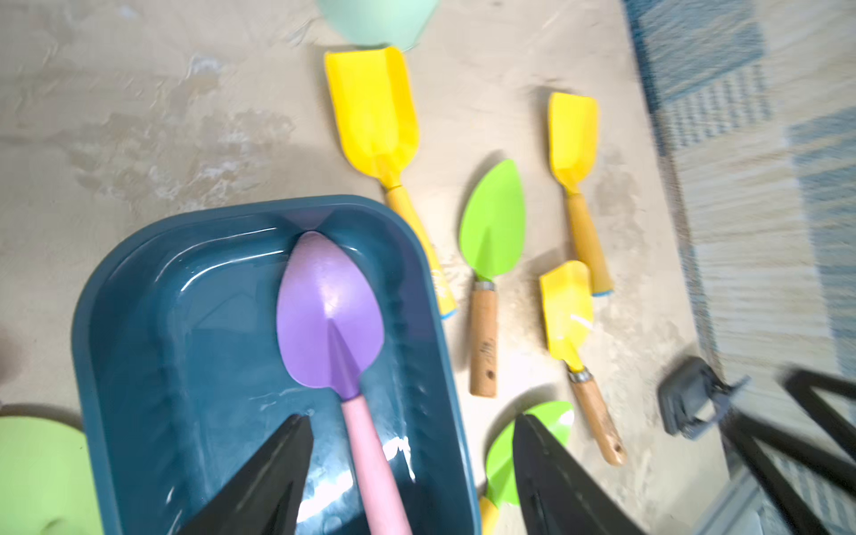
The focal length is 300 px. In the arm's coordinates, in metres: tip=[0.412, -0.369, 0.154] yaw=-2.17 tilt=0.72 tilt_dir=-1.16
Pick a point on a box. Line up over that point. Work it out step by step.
Box: pixel (121, 296)
Spot straight below the gripper: (337, 358)
Error right in the picture: about -0.104 m
Error up in the picture: about 0.039 m
Picture right, in the arm's axes = (cos(yaw), sin(yaw)) = (cos(-2.17), sin(-2.17)) = (-0.564, -0.826)
Picture up, in the arm's axes = (-sin(yaw), cos(yaw)) = (0.826, -0.564)
Move = error right * picture right + error up * picture up = -0.104 * (-0.564, -0.826) + 0.039 * (0.826, -0.564) = (0.091, 0.064) m
Goal = tip + move = (0.412, -0.369) + (0.091, 0.064) = (0.503, -0.305) m
Distance to move = sqrt(0.091^2 + 0.064^2) = 0.111 m
Lined up before the move (within 0.02 m)? 0.111 >= 0.02, so no
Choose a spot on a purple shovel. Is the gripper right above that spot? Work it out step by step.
Purple shovel: pixel (329, 314)
Spot straight below the gripper: (337, 358)
Error right in the picture: about -0.006 m
Error up in the picture: about 0.029 m
Picture right, in the arm's axes = (cos(yaw), sin(yaw)) = (cos(-2.17), sin(-2.17)) = (-0.564, -0.826)
Picture up, in the arm's axes = (-sin(yaw), cos(yaw)) = (0.826, -0.564)
Move = error right * picture right + error up * picture up = -0.006 * (-0.564, -0.826) + 0.029 * (0.826, -0.564) = (0.027, -0.011) m
Goal = tip + move = (0.412, -0.369) + (0.027, -0.011) = (0.439, -0.380) m
Distance to move = sqrt(0.027^2 + (-0.011)^2) = 0.029 m
Lined up (within 0.02 m)? 0.029 >= 0.02, so no
